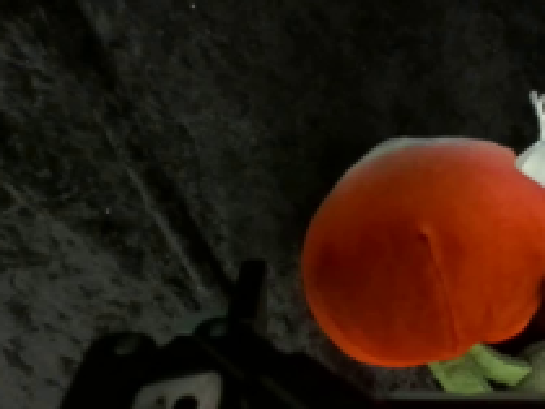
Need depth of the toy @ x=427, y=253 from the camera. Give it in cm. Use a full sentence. Measured from the camera, the toy @ x=427, y=253 is 14 cm away.
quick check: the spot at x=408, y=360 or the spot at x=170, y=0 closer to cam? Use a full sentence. The nearer to the camera, of the spot at x=408, y=360 and the spot at x=170, y=0, is the spot at x=408, y=360.
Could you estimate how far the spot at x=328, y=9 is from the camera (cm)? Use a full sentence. The depth of the spot at x=328, y=9 is 19 cm.
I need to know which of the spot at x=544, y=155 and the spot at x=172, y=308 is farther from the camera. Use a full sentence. Between the spot at x=544, y=155 and the spot at x=172, y=308, the more distant from the lens is the spot at x=172, y=308.
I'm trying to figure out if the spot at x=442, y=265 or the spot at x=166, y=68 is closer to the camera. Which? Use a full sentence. Comparing the spot at x=442, y=265 with the spot at x=166, y=68, the nearer to the camera is the spot at x=442, y=265.
